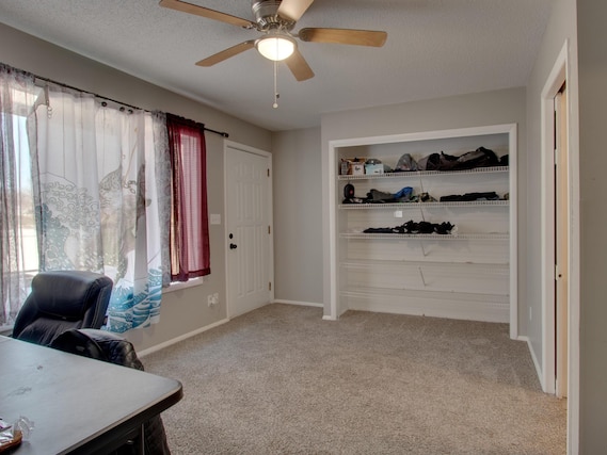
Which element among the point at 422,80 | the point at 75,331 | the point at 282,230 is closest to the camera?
the point at 75,331

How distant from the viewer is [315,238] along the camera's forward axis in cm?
528

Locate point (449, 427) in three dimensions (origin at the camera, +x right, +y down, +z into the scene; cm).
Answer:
(85, 117, 218)

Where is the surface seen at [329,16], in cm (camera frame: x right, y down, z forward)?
(16, -133, 237)

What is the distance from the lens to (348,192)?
4.76 meters

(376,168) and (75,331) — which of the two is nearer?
(75,331)

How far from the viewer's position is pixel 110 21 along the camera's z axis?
2394mm

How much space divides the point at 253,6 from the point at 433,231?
3.12 m

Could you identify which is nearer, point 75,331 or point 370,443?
point 75,331

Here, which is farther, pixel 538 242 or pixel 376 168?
pixel 376 168

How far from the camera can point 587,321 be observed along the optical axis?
5.29 feet

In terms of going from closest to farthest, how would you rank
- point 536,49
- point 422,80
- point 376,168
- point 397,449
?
point 397,449, point 536,49, point 422,80, point 376,168

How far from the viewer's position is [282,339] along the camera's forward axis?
3835 mm

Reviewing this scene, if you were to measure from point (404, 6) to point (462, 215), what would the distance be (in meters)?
2.80

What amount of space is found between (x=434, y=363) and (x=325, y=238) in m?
1.95

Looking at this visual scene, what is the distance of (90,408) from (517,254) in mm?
3895

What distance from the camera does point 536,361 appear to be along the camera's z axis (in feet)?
9.85

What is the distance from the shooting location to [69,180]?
2.75m

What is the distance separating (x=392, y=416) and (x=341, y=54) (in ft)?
8.54

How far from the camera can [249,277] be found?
16.6 ft

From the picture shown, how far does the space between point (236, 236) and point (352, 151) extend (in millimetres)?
1878

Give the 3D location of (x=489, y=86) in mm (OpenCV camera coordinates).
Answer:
(1836, -1392, 3703)

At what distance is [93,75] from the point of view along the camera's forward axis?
3004mm
